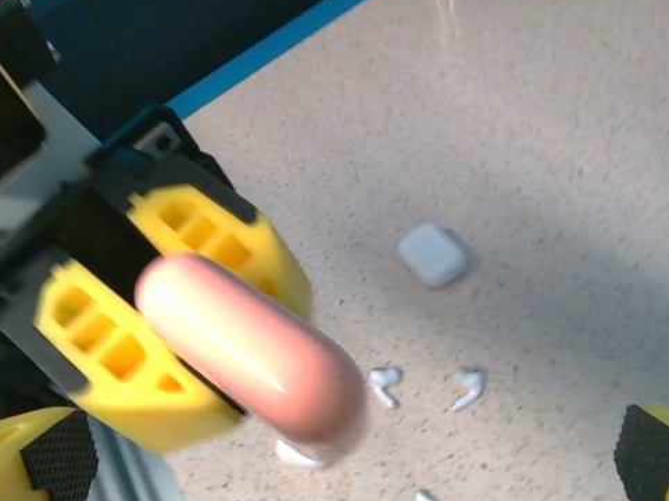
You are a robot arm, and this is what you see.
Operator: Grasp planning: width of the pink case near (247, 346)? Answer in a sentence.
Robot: Edge to edge, the pink case near (247, 346) spans 2.2 cm.
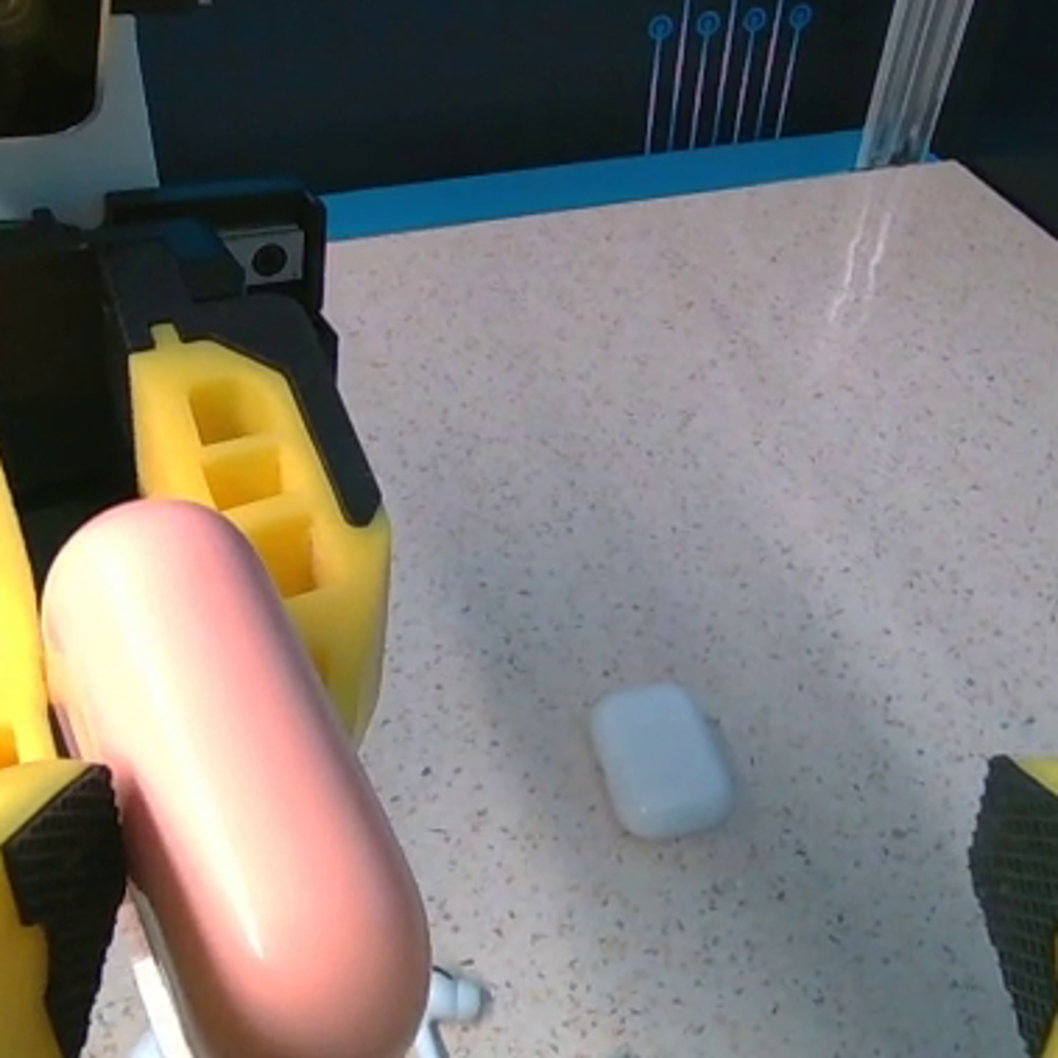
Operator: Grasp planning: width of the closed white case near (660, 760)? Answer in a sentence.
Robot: Edge to edge, the closed white case near (660, 760) spans 4.5 cm.
